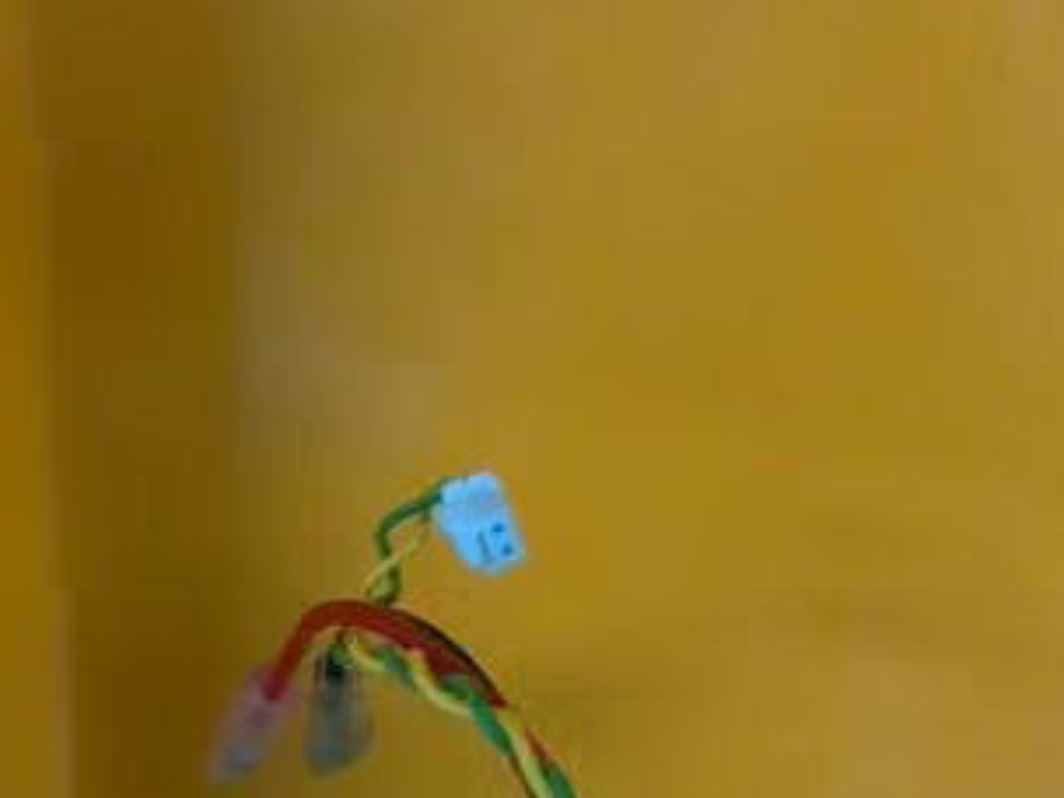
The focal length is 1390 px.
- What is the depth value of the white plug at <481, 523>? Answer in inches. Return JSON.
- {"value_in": 6.8}
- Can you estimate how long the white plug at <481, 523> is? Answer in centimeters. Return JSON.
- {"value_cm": 1.3}
